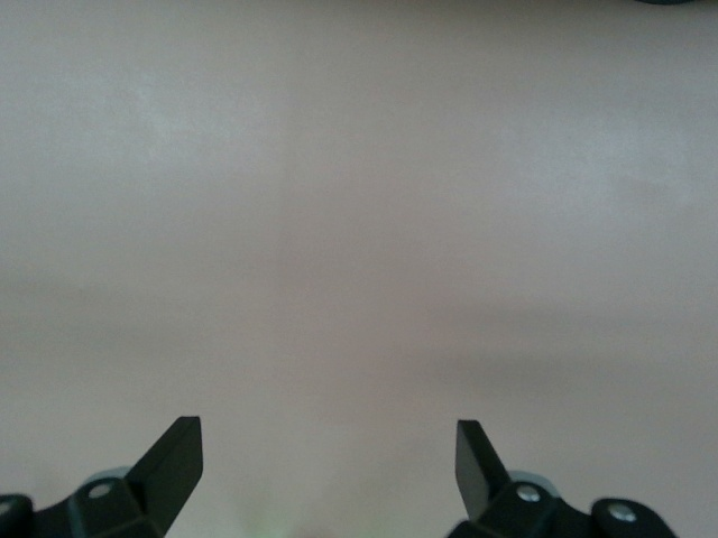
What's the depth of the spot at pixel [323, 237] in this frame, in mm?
It's about 609 mm away.
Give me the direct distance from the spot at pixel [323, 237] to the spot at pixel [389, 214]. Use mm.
About 97 mm, straight-line.
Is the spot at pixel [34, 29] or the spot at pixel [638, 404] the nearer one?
The spot at pixel [34, 29] is closer.
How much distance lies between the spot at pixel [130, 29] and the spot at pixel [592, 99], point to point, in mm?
It comes to 619 mm.
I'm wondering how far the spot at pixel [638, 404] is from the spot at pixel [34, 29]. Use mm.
998 mm
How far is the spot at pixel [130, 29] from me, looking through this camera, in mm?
I'd estimate 559 mm.
